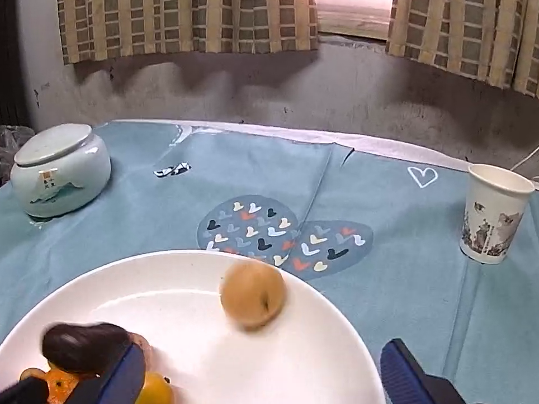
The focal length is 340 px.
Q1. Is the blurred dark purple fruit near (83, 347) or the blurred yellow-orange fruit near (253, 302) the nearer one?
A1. blurred dark purple fruit

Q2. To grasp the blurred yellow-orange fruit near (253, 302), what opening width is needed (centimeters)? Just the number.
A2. 4.6

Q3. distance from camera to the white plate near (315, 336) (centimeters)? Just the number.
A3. 21.1

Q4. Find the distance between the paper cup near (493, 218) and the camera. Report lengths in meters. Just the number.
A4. 0.261

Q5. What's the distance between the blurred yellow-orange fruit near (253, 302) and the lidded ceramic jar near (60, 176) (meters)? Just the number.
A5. 0.275

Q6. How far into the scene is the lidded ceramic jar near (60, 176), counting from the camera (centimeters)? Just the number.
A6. 33.0

